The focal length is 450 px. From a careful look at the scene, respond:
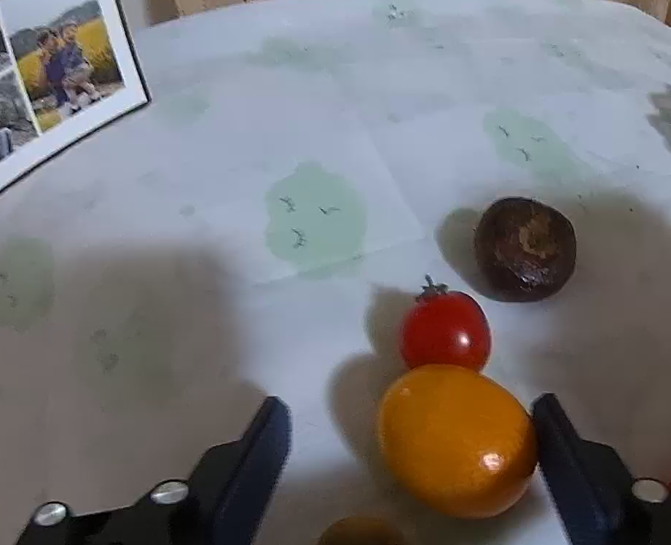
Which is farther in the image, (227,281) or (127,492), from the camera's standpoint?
(227,281)

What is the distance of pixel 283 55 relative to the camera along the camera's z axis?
309 millimetres

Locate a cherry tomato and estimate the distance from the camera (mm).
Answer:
[443, 331], 126 mm

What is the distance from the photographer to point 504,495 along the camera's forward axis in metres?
0.093

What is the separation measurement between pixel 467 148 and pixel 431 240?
7.1 centimetres

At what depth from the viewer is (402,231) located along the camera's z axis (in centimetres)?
18.3

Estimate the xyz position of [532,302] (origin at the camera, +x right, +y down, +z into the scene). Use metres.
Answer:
(0.071, 0.011, 0.150)

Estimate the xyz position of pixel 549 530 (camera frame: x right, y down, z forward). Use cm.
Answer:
(5.9, 7.5, 10.3)

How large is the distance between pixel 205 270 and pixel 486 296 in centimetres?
11.1

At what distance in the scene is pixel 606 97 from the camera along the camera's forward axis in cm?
25.4

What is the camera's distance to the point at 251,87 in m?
0.280

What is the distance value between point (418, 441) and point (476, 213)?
0.118 metres

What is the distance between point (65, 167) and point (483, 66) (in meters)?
0.292

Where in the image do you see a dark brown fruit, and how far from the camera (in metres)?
(523, 248), 0.146 metres

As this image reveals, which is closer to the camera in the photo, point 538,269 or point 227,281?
point 538,269

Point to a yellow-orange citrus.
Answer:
(457, 440)

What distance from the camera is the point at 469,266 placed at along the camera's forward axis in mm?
168

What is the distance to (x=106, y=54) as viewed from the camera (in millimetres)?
254

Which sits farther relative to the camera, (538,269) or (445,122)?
(445,122)

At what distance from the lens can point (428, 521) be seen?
11.1 cm
